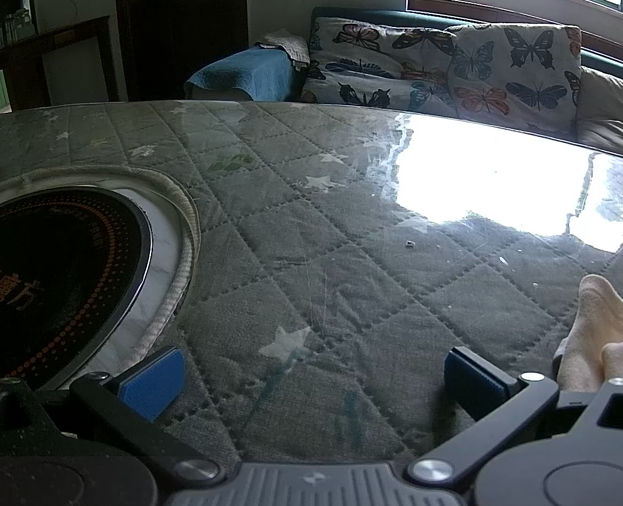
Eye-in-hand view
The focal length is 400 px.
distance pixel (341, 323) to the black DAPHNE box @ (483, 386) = not in the image
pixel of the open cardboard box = no open cardboard box in view
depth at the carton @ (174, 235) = not in frame
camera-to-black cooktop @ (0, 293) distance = 0.20 m
